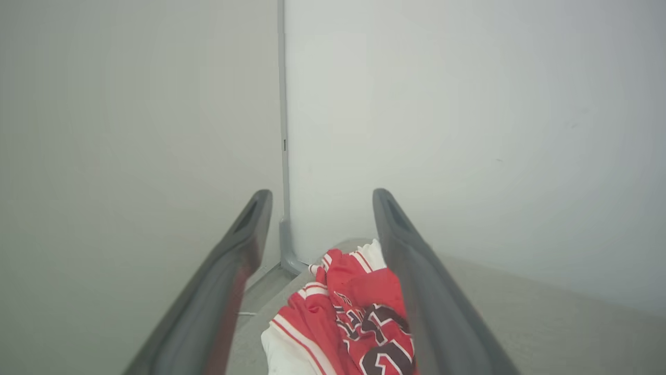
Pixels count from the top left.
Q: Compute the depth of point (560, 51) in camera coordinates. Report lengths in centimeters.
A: 45.5 centimeters
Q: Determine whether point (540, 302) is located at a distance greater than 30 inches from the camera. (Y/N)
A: N
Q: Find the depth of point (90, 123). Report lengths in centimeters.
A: 39.3 centimeters
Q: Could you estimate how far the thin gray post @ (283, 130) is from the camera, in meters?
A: 0.809 meters
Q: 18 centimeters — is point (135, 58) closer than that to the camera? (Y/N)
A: N
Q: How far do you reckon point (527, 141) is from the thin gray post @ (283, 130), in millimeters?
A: 635 millimeters
